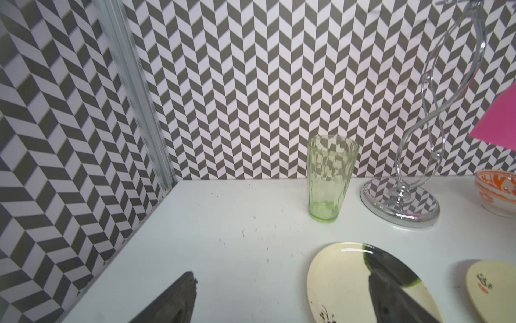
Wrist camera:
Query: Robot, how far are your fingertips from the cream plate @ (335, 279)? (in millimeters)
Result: It measures 198 millimeters.
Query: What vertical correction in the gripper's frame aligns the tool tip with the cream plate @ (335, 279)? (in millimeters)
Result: The gripper should go 148 millimeters down.
